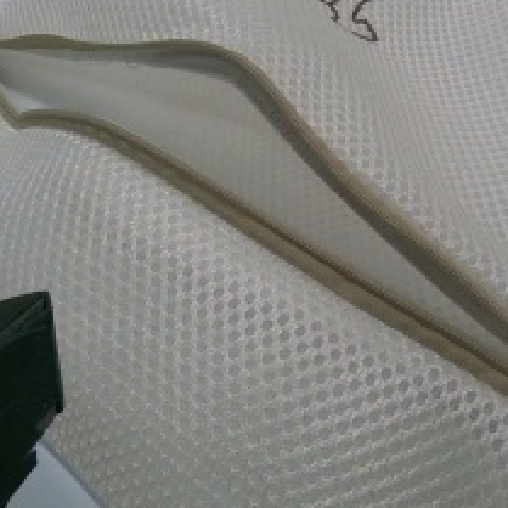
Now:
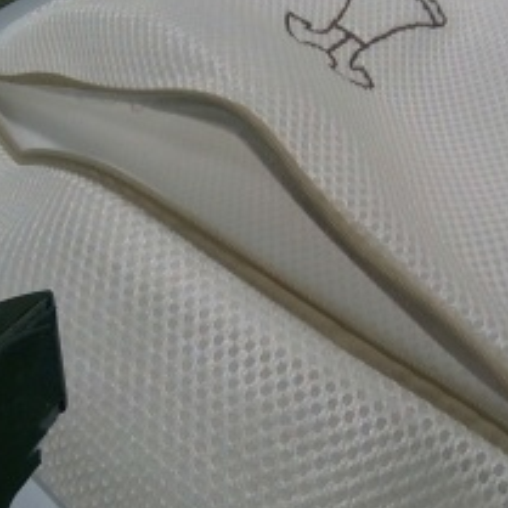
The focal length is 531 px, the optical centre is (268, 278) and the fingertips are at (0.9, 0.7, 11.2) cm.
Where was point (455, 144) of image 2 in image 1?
[463, 96]
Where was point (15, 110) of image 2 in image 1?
[12, 76]
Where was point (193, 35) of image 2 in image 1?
out of view
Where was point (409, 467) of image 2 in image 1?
[415, 417]
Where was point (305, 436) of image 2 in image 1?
[307, 387]
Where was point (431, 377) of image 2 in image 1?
[438, 327]
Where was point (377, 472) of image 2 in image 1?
[383, 423]
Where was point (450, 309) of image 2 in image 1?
[457, 258]
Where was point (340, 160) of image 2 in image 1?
[341, 109]
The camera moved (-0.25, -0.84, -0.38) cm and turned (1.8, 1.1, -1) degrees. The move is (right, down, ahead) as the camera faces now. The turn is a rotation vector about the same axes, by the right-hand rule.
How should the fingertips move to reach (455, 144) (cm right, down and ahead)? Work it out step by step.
In image 1: (463, 96)
Lens distortion: small
Corrected for the turn = (463, 96) rotated by (-1.8, -1.1, 1) degrees = (453, 119)
Shift in y = 119 − 144 = -25 px
Pixels from centre = 119 − 278 = -159 px
Depth = (focal length × move down − pixels from centre × move ahead) / shift = (531 × (-0.84) − (-159) × (-0.38)) / (-25) = (-446.04 − 60.42) / (-25) = -506.46 / (-25) = 20.3 cm
Right of the camera = (x − centre x) × depth / focal length = (455 − 268) × 20.3 / 531 = 7.1 cm
Down from the camera = (y − centre y) × depth / focal length = (144 − 278) × 20.3 / 531 = -5.1 cm
From the fingertips = (right, down, depth) − fingertips = (7.1, -5.1, 20.3) − (0.9, 0.7, 11.2) = (6.2, -5.8, 9.1) cm
Between the fingers? no
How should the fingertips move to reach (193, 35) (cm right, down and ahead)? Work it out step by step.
In image 1: out of view, so can't triangulate
Depth by eye ≈ 18.7 cm
Right of the camera = (x − centre x) × depth / focal length = (193 − 268) × 18.7 / 531 = -2.6 cm
Down from the camera = (y − centre y) × depth / focal length = (35 − 278) × 18.7 / 531 = -8.6 cm
From the fingertips = (right, down, depth) − fingertips = (-2.6, -8.6, 18.7) − (0.9, 0.7, 11.2) = (-3.5, -9.3, 7.5) cm
Between the fingers? no
